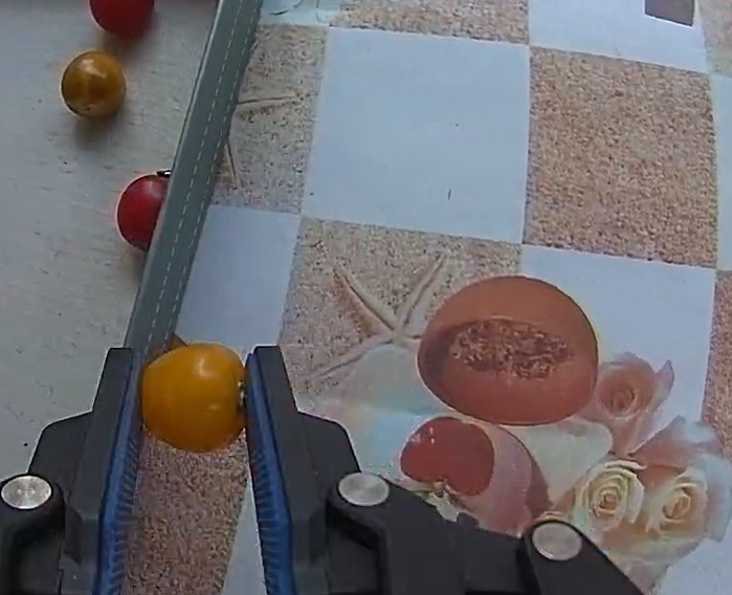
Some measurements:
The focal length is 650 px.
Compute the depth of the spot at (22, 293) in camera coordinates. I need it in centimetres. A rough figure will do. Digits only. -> 19
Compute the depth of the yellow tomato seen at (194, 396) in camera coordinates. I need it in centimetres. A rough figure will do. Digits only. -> 11
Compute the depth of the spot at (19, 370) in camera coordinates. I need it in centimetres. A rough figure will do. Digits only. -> 18
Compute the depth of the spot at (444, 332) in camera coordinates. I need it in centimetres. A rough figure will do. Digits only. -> 18
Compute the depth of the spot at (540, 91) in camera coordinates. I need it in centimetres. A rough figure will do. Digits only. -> 19
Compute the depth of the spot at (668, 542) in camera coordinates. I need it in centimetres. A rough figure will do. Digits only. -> 17
